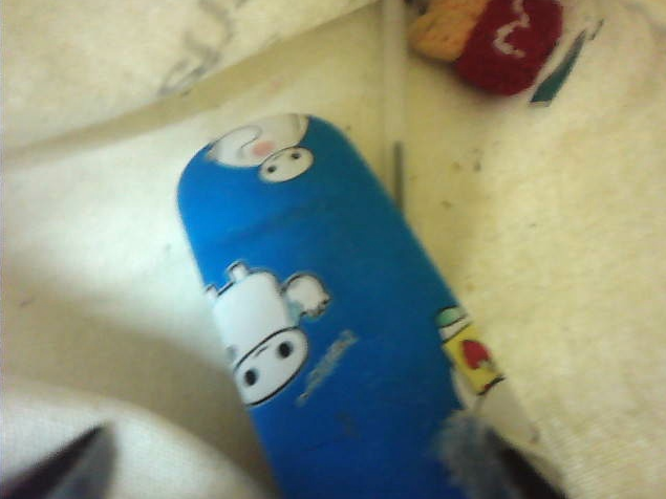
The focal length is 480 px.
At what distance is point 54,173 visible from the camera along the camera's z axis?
164 millimetres

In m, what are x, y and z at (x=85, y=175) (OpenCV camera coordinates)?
(-0.084, -0.025, 0.164)

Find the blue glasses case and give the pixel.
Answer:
[324, 313]

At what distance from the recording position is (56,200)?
160 mm

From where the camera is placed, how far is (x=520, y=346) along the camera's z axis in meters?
0.157

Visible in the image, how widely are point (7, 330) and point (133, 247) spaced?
0.139 feet

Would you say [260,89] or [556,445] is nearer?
[556,445]

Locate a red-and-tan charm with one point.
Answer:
[486,29]

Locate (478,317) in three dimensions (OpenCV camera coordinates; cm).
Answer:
(4.9, 2.3, 15.9)

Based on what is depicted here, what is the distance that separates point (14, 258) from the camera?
15.2cm

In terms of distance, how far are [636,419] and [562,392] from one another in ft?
0.084

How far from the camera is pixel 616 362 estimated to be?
6.25 inches

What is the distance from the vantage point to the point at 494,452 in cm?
9.2

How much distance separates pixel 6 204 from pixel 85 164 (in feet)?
0.090

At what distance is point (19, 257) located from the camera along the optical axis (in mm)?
152

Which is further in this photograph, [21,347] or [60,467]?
[21,347]

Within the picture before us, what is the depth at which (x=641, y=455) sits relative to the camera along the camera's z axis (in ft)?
0.490

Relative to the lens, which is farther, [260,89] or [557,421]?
[260,89]

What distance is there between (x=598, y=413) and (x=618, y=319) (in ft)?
0.110
